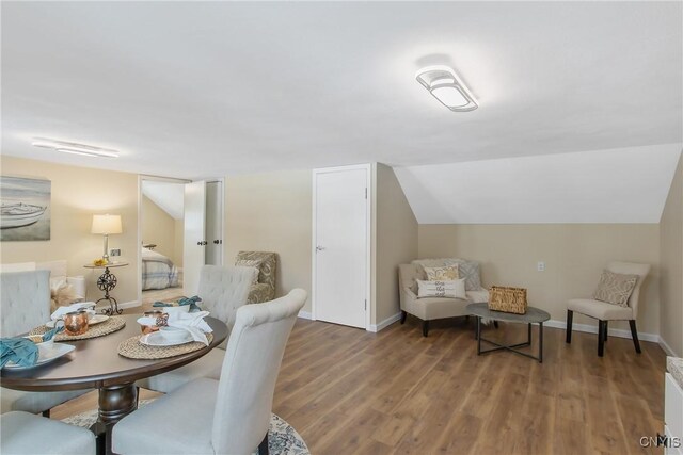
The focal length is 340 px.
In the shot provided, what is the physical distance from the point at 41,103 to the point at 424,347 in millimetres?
3829

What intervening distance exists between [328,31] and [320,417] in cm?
229

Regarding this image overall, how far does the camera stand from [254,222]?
17.3 feet

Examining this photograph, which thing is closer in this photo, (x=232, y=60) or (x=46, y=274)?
(x=232, y=60)

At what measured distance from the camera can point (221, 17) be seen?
132 cm

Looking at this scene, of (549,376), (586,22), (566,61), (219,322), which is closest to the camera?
(586,22)

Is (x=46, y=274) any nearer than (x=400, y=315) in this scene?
Yes

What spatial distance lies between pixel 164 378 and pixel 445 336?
10.1 ft

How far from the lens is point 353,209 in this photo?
4285 millimetres

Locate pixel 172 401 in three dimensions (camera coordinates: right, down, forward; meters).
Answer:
(-0.80, 0.82, 1.61)

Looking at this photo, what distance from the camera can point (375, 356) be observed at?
3.39 m

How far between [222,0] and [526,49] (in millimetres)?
1301

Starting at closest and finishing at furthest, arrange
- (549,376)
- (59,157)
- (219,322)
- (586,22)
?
(586,22) → (219,322) → (549,376) → (59,157)

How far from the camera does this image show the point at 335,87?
6.48ft

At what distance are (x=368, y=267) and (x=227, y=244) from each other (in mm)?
2618

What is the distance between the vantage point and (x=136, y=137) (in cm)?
313

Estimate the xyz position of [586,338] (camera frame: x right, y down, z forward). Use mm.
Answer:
(2847, 1290, 3969)

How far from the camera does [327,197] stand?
451 centimetres

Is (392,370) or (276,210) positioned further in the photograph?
(276,210)

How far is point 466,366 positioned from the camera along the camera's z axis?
318 cm

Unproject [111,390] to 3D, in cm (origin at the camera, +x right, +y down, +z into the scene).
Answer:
(-117, 83, 174)

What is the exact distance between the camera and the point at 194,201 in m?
5.70

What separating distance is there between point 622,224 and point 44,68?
5462mm
